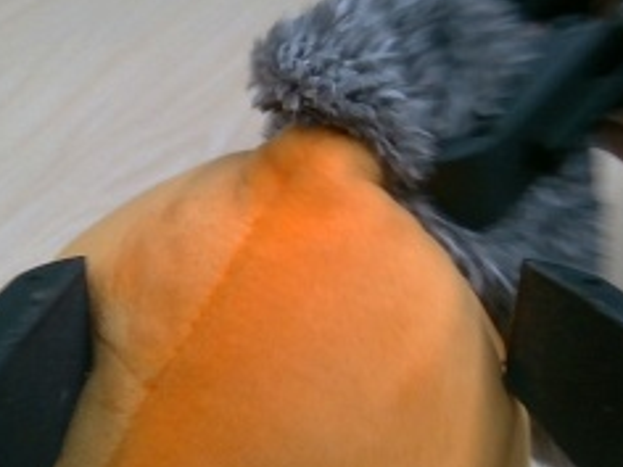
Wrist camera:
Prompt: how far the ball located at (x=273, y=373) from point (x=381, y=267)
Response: 2.3 centimetres

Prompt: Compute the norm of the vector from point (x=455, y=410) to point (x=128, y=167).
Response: 23.4 centimetres

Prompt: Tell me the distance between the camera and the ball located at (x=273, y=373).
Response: 8.0 centimetres

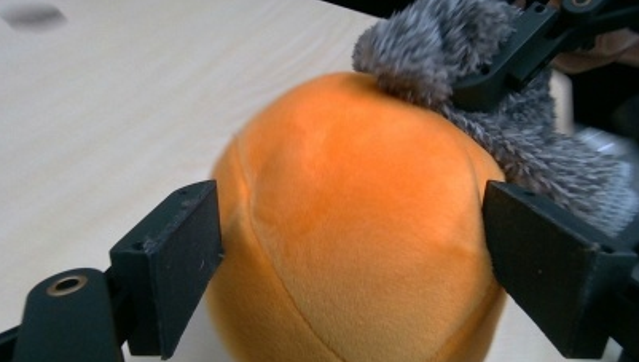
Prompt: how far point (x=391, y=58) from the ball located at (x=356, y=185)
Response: 4.5 centimetres

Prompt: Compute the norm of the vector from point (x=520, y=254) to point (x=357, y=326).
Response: 4.1 centimetres

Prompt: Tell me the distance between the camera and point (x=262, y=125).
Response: 10.6 centimetres

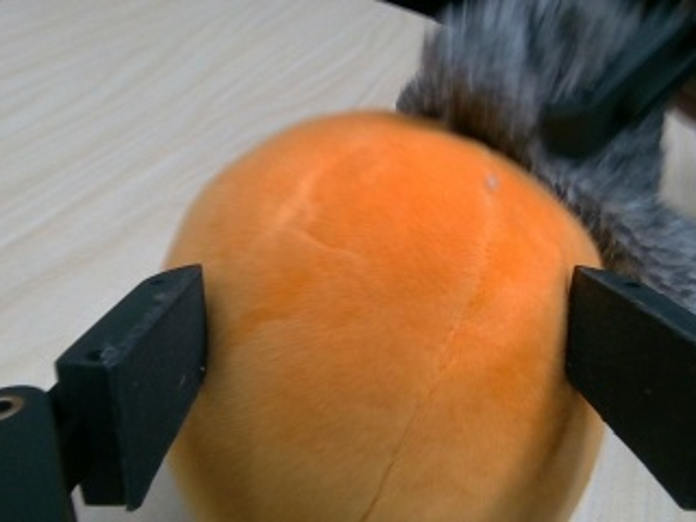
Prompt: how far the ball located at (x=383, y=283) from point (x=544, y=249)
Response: 3.4 centimetres

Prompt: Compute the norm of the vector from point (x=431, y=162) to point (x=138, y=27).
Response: 32.1 centimetres

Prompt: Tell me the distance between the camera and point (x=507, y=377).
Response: 8.6 centimetres

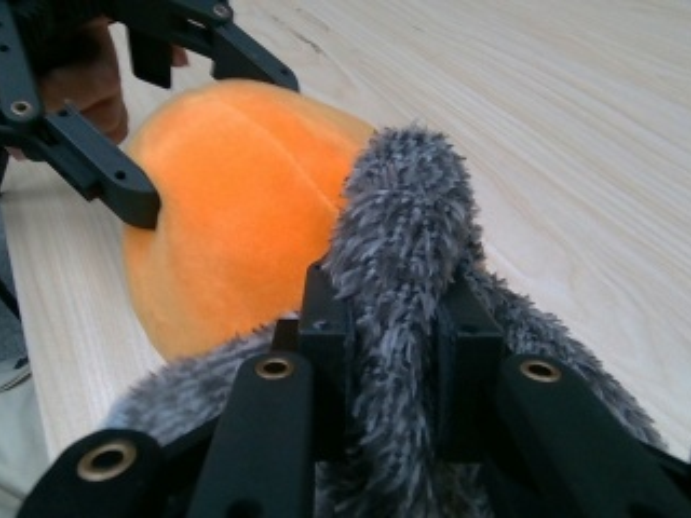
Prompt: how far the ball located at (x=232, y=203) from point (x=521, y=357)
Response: 7.3 centimetres

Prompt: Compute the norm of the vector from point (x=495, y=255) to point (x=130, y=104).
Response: 30.2 centimetres

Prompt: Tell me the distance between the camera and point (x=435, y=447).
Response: 7.5 centimetres

